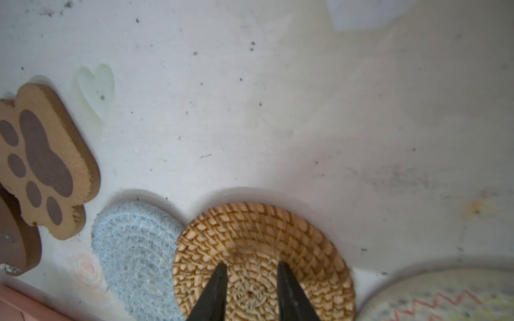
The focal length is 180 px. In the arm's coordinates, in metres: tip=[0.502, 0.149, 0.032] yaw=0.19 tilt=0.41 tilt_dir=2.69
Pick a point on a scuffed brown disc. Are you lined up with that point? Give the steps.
Scuffed brown disc: pixel (247, 235)
Where the gripper would land: (253, 265)
Error right in the image: about -0.004 m
Error up in the image: about 0.016 m
Image right, in the arm's axes = (cos(yaw), sin(yaw)) = (cos(0.19), sin(0.19)) = (0.982, 0.189)
Image up, in the arm's axes = (-sin(yaw), cos(yaw)) = (-0.189, 0.982)
Move = error right * image right + error up * image up = -0.004 * (0.982, 0.189) + 0.016 * (-0.189, 0.982) = (-0.007, 0.015) m
New position = tip + move = (0.502, 0.149) + (-0.007, 0.015) = (0.495, 0.164) m
Distance to move = sqrt((-0.007)^2 + 0.015^2) = 0.017 m
Lined up (within 0.02 m)? 0.017 < 0.02, so yes
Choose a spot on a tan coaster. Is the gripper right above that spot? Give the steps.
Tan coaster: pixel (49, 168)
Where the gripper would land: (253, 265)
Error right in the image: about -0.171 m
Error up in the image: about 0.040 m
Image right, in the arm's axes = (cos(yaw), sin(yaw)) = (cos(0.19), sin(0.19)) = (0.982, 0.189)
Image up, in the arm's axes = (-sin(yaw), cos(yaw)) = (-0.189, 0.982)
Move = error right * image right + error up * image up = -0.171 * (0.982, 0.189) + 0.040 * (-0.189, 0.982) = (-0.175, 0.007) m
New position = tip + move = (0.502, 0.149) + (-0.175, 0.007) = (0.327, 0.156) m
Distance to move = sqrt((-0.175)^2 + 0.007^2) = 0.175 m
Lined up (within 0.02 m)? 0.175 >= 0.02, so no
